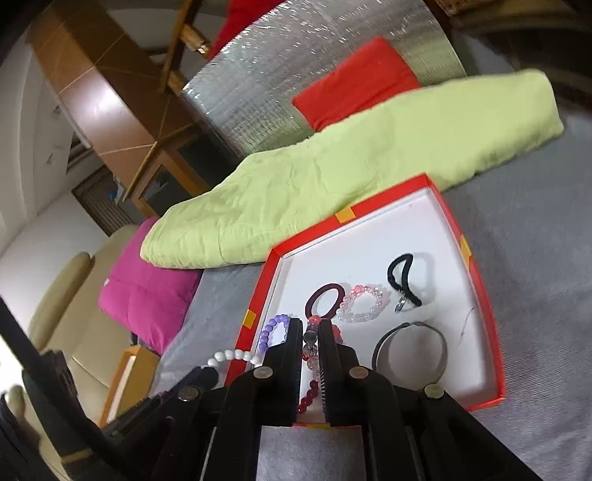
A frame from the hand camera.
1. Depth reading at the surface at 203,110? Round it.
88 cm.
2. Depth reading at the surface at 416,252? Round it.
23 cm.
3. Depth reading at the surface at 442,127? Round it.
27 cm.
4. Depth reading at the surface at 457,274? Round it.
18 cm.
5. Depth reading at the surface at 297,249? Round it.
38 cm.
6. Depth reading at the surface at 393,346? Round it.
17 cm.
